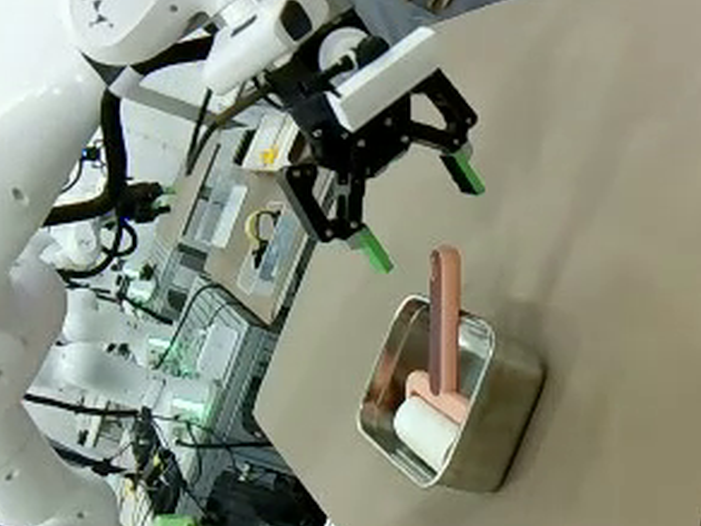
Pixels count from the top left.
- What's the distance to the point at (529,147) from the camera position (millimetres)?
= 762
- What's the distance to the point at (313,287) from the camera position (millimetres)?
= 1173
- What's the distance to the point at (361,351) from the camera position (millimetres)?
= 940
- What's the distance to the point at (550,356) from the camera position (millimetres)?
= 614
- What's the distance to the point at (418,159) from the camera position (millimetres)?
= 997
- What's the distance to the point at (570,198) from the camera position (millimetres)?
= 669
